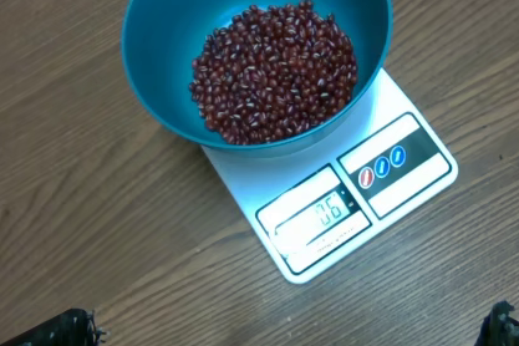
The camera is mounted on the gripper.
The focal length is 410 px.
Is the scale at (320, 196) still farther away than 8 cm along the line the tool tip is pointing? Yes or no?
yes

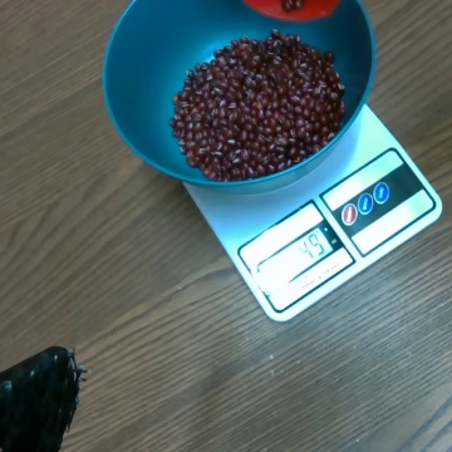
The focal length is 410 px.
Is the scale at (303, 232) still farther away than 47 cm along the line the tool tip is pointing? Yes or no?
no

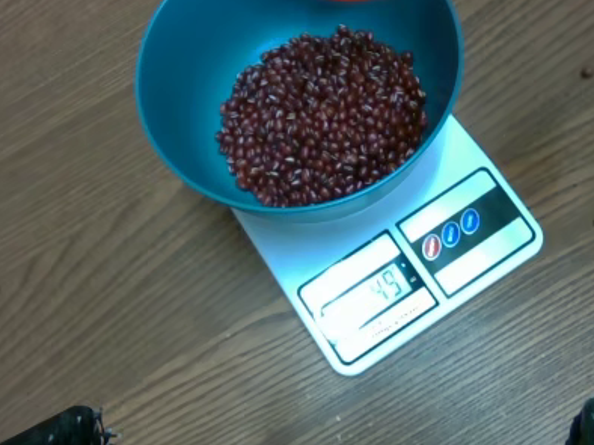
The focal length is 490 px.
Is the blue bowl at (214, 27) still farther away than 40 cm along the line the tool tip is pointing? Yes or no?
no

